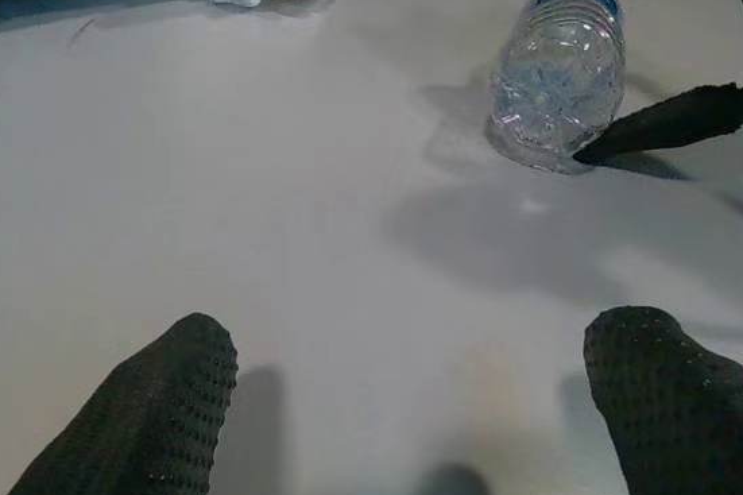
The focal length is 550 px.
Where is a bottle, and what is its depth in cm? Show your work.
Position in the image: (560, 74)
Edges: (507, 46), (619, 102)
Apparent span = sqrt((619 - 507)^2 + (102 - 46)^2) = 125 px
Physical span: about 4.9 cm
Distance from the camera = focal length * physical span / apparent span = 550 * 4.9 / 125 = 21.6 cm
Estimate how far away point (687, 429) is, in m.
0.072
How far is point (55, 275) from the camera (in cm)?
13.9
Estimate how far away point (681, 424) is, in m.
0.073
